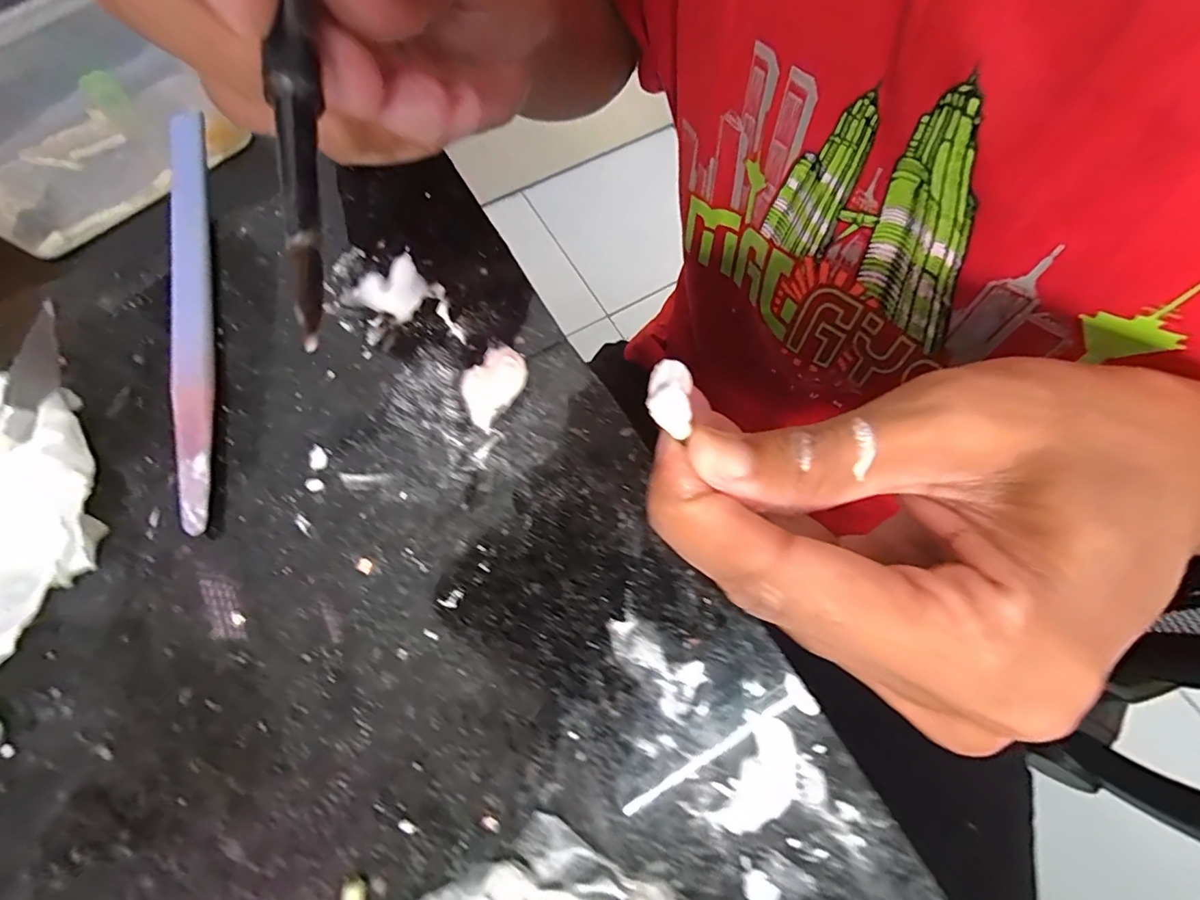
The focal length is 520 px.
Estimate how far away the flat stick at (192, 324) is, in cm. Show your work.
Edges: (195, 111), (192, 537)
Actual size ≈ 11.4 cm
Size in the image = √((195 − 192)² + (537 − 111)²) = 426 px
Distance from the camera = focal length × actual size / size in the image = 520 × 11.4 / 426 = 13.9 cm
